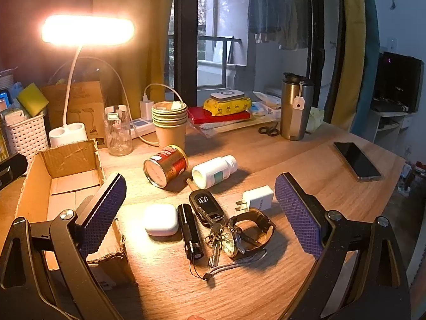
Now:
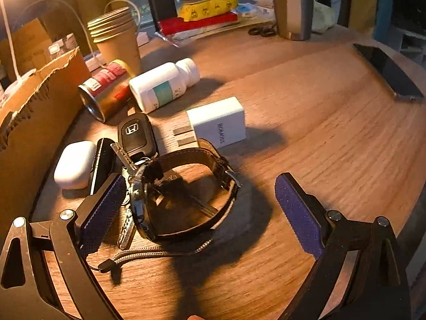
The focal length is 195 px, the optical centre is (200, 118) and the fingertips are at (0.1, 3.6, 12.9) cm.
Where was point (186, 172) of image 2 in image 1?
[241, 225]
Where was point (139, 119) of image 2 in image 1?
[206, 193]
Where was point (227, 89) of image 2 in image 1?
[253, 178]
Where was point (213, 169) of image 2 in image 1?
[258, 222]
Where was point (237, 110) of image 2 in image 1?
[270, 193]
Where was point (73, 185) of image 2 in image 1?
[168, 233]
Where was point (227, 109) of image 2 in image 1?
[265, 192]
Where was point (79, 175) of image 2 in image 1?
[173, 226]
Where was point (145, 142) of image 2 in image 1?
[216, 208]
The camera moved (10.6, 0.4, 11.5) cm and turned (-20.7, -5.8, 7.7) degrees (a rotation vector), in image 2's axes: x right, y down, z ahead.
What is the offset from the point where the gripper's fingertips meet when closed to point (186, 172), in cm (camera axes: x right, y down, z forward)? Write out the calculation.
Same point in image 1: (241, 225)
Lens distortion: too large to triangulate
Depth ≈ 15.0 cm
Right of the camera = (x - centre x) · depth / focal length = (186 - 200) · 15.0 / 195 = -1.1 cm
Down from the camera = (y - centre y) · depth / focal length = (172 - 118) · 15.0 / 195 = 4.2 cm
Offset = (right, down, depth) - fingertips = (-1.1, 4.2, 15.0) - (0.1, 3.6, 12.9) = (-1.2, 0.6, 2.1) cm
Would closing now pinch that exact spot? no
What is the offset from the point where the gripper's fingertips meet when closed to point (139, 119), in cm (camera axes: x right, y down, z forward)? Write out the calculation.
Same point in image 1: (206, 193)
Lens distortion: small
Corrected for the turn = (206, 193) rotated by (20.7, 5.8, -7.7) degrees = (230, 117)
Shift in x = 230 - 139 = 91 px
Pixels from centre = 230 - 200 = 30 px
Depth = (focal length · move right - pixels from centre · move ahead) / shift = (195 · 10.6 - 30 · 11.5) / 91 = (2067 - 345) / 91 = 1722 / 91 = 18.9 cm
Right of the camera = (x - centre x) · depth / focal length = (139 - 200) · 18.9 / 195 = -5.9 cm
Down from the camera = (y - centre y) · depth / focal length = (119 - 118) · 18.9 / 195 = 0.1 cm
Offset = (right, down, depth) - fingertips = (-5.9, 0.1, 18.9) - (0.1, 3.6, 12.9) = (-6.0, -3.5, 6.0) cm
Would closing now pinch that exact spot? no
